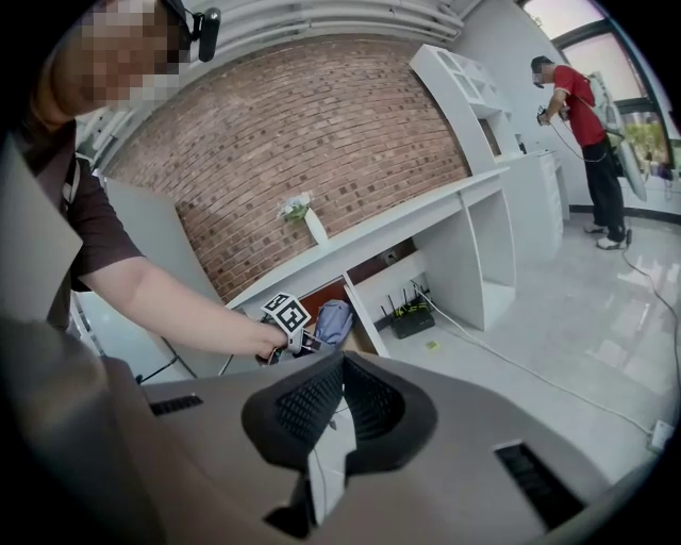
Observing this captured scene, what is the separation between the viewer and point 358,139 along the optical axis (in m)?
0.882

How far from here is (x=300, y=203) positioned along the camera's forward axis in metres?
0.783

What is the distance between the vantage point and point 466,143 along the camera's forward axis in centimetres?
86.9

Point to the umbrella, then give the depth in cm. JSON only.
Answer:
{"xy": [332, 320], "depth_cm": 40.4}

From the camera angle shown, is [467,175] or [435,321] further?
[467,175]

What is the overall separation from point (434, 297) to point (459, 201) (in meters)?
0.734

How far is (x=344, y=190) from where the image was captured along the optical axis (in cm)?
93.9

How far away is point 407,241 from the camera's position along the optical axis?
1.006 m

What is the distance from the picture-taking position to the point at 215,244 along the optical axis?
2.793ft

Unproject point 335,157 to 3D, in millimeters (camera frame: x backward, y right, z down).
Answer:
(-885, -45, -738)

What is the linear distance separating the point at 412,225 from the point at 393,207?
0.648 metres

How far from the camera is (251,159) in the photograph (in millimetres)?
789

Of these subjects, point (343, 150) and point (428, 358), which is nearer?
point (428, 358)

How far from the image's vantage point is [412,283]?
1028 millimetres

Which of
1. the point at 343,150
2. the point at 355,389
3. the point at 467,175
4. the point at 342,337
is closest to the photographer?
the point at 355,389

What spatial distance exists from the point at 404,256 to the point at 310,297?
76.6cm

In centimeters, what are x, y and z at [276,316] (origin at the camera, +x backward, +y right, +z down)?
(-29.9, -13.2, 8.5)

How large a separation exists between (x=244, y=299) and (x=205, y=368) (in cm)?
55.2

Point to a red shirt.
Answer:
(580, 118)
